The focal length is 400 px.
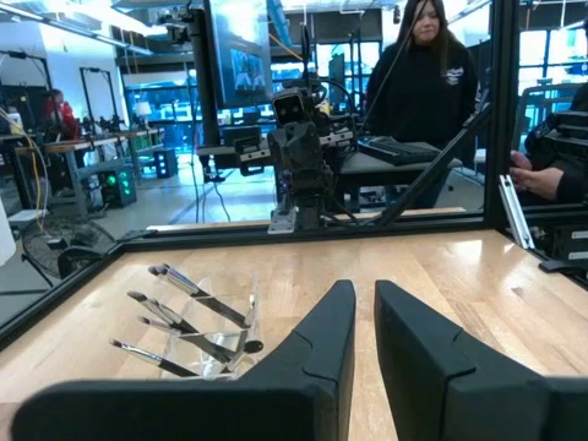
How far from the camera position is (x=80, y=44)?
491.8 centimetres

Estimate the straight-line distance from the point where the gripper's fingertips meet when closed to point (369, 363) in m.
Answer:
0.316

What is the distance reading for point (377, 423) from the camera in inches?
12.47

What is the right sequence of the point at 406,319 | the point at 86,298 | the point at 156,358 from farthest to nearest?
the point at 86,298, the point at 156,358, the point at 406,319

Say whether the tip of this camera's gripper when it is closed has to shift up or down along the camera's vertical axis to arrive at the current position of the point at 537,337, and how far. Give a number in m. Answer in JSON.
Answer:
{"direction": "down", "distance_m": 0.105}

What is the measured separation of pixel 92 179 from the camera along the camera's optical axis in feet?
15.043

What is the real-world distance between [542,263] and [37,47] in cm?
564.6

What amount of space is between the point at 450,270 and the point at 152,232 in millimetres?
593

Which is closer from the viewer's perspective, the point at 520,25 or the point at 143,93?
the point at 520,25

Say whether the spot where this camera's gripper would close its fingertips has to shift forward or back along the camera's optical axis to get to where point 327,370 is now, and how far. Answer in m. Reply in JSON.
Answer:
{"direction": "back", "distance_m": 0.048}

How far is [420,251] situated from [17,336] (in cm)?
59.0

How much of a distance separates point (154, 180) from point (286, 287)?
5.163 meters

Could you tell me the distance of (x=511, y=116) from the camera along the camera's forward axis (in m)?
0.686

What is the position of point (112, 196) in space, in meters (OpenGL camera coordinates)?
(-2.031, 0.266, -4.595)

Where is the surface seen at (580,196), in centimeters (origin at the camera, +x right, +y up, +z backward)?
(59.3, 5.0, -77.7)

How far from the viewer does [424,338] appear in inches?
2.71

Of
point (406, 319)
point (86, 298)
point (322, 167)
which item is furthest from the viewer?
point (322, 167)

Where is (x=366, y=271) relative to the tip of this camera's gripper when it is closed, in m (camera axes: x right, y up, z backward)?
(0.097, -0.059, -0.505)

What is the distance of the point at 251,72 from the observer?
134.5 cm

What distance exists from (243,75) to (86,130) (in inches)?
163.08

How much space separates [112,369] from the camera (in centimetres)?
42.9

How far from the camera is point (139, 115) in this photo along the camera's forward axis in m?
5.004

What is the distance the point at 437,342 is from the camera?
2.66 inches

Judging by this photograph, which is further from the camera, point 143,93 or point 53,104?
point 143,93

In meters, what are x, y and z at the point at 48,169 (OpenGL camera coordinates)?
(-2.503, 0.519, -4.222)

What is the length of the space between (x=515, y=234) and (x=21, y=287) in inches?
126.47

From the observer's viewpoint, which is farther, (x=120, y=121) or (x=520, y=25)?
(x=120, y=121)
